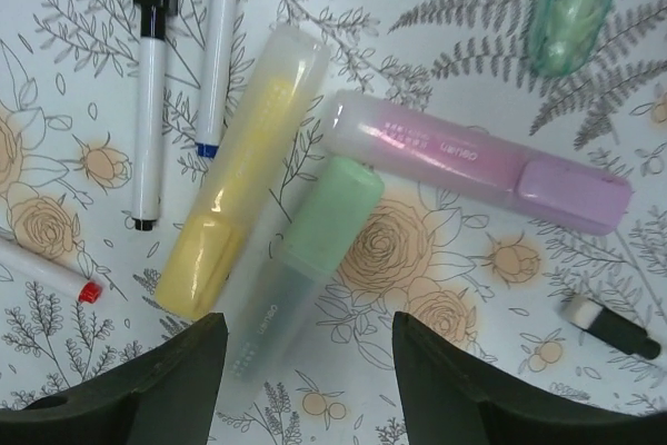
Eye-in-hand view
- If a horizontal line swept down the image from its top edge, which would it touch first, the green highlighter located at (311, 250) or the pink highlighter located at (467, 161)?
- The pink highlighter
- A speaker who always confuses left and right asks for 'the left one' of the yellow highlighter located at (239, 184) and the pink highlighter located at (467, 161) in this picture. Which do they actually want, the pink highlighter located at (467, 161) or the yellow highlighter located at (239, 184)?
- The pink highlighter
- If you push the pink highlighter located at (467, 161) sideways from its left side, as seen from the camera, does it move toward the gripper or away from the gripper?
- Away from the gripper
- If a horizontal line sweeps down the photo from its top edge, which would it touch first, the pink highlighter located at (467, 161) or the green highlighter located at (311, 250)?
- The pink highlighter
